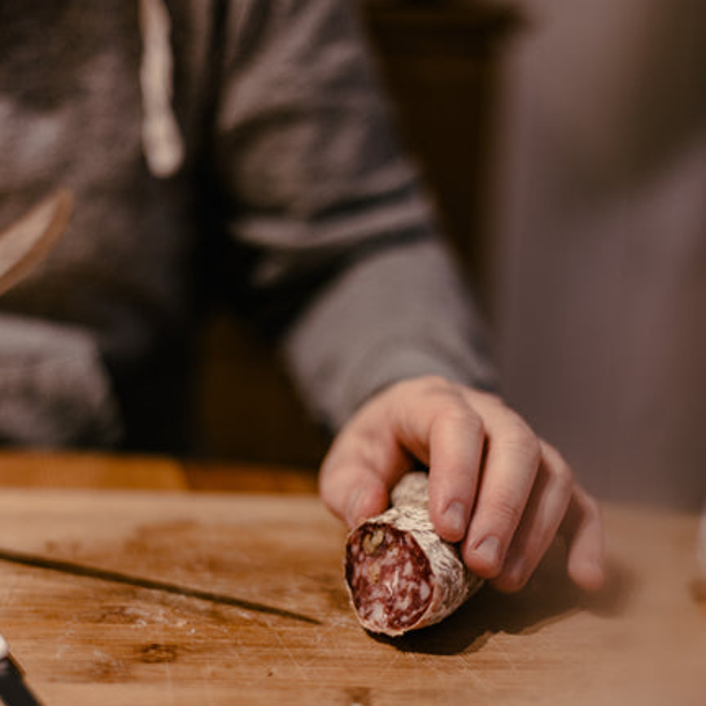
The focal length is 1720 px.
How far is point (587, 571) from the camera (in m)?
0.658
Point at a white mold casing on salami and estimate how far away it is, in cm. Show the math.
Position in the image: (404, 566)
Opposite edges: (404, 476), (406, 631)
Apparent span = √((406 − 404)² + (631 − 476)²) = 155 px
Actual span ≈ 5.6 cm
Depth = focal length × actual span / apparent span = 1720 × 5.6 / 155 = 62.1 cm
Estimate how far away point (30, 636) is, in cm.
60.5
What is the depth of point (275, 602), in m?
0.648
